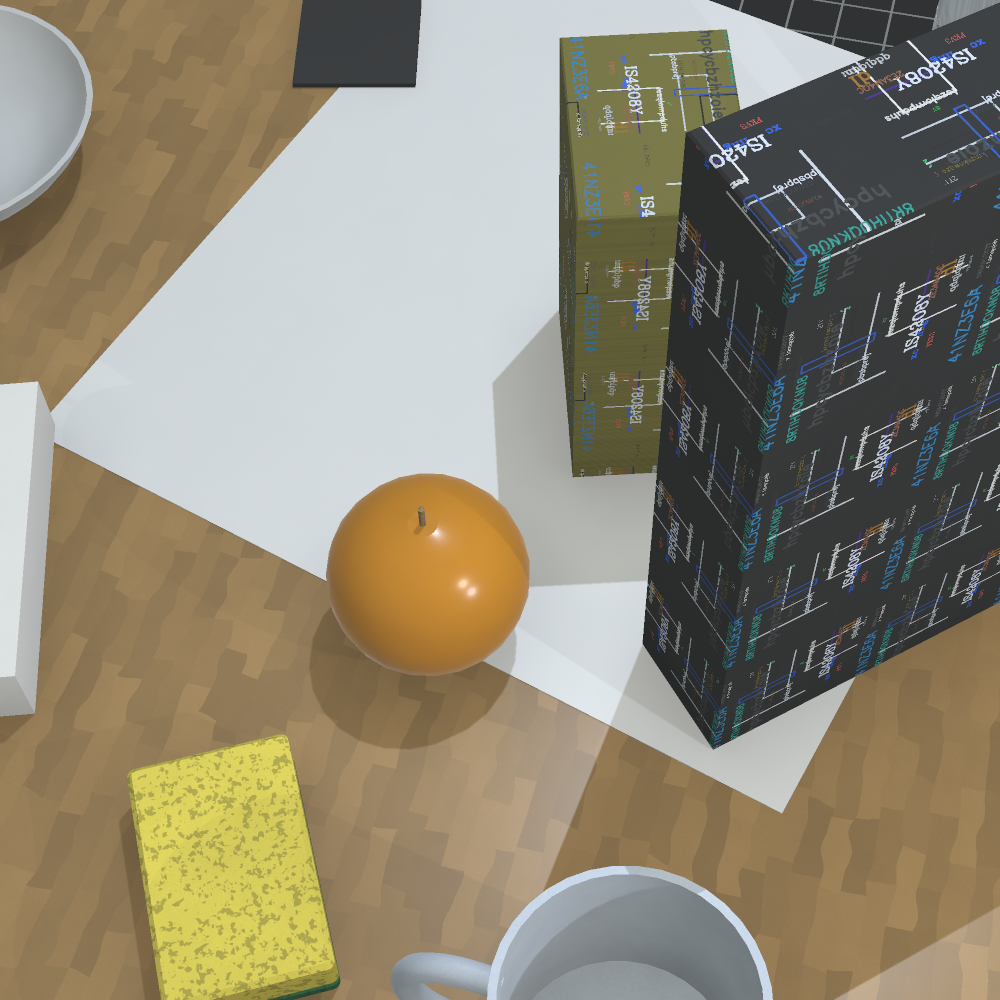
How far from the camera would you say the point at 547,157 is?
88.7 cm

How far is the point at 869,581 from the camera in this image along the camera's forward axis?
65.4 cm

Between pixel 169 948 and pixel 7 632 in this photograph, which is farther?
pixel 7 632

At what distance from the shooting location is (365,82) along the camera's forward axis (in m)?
0.915

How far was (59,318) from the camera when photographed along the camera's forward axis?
838 millimetres

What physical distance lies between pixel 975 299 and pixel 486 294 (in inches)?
13.59

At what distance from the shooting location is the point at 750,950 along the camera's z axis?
573 mm

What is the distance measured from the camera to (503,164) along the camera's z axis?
885 millimetres

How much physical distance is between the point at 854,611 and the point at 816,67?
0.363 meters

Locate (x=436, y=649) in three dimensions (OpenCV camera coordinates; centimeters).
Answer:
(-2.4, 5.7, 68.3)

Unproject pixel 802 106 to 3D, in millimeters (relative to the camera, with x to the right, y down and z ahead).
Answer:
(84, -109, 496)

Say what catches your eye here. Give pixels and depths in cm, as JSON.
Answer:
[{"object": "tile", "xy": [357, 44], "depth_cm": 93.1}, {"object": "sponge", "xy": [231, 876], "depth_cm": 65.8}]

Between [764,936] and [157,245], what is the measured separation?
1.424 feet

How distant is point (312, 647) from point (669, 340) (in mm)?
242

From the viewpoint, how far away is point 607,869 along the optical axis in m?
0.589

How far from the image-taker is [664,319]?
2.272 feet

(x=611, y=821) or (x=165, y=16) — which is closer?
(x=611, y=821)

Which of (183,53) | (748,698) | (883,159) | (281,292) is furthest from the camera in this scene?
(183,53)
